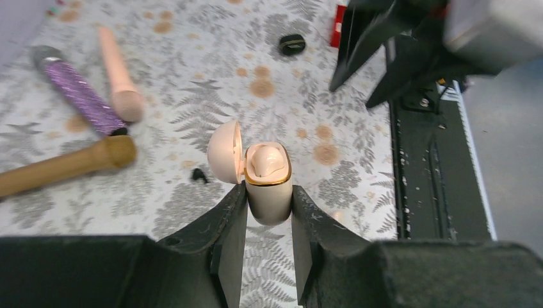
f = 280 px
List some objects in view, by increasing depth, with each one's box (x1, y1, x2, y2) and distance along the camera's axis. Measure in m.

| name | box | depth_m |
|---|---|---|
| brown wooden pestle | [0, 135, 137, 197] | 0.385 |
| small black object | [191, 168, 209, 184] | 0.414 |
| black plastic part | [110, 128, 129, 136] | 0.420 |
| black plastic part | [389, 82, 491, 241] | 0.421 |
| purple glitter tube | [30, 46, 128, 136] | 0.456 |
| small black object | [279, 34, 306, 56] | 0.540 |

